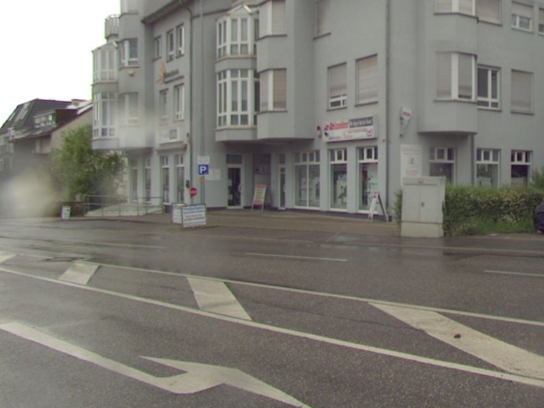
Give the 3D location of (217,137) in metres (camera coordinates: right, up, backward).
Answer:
(-2.37, 2.90, -28.92)

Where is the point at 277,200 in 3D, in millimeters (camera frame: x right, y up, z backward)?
(298, 133, -29372)

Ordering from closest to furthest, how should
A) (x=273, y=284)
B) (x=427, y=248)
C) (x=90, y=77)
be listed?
(x=273, y=284) < (x=427, y=248) < (x=90, y=77)

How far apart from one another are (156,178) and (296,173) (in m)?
9.14

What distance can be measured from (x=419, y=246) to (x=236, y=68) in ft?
47.5

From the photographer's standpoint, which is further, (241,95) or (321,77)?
(241,95)

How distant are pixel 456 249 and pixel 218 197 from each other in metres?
17.7

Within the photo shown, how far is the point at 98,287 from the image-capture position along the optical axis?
1025 cm

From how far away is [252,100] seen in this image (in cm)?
2761

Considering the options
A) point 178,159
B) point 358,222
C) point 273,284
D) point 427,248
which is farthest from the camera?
point 178,159

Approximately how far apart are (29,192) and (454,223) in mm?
38061

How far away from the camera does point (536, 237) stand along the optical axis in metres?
15.3

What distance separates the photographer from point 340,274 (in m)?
10.4

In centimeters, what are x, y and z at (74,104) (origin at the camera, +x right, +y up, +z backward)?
(-2149, 1081, -7433)

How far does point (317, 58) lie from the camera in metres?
25.8

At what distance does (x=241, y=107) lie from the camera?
2778 centimetres

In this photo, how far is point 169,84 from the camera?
3193 cm

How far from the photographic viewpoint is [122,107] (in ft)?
116

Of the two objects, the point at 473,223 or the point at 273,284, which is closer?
the point at 273,284

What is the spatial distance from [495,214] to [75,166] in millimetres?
31826

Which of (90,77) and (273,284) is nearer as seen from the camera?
(273,284)

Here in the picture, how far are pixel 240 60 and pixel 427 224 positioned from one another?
14.4 m

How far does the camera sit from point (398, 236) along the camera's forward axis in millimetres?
17373
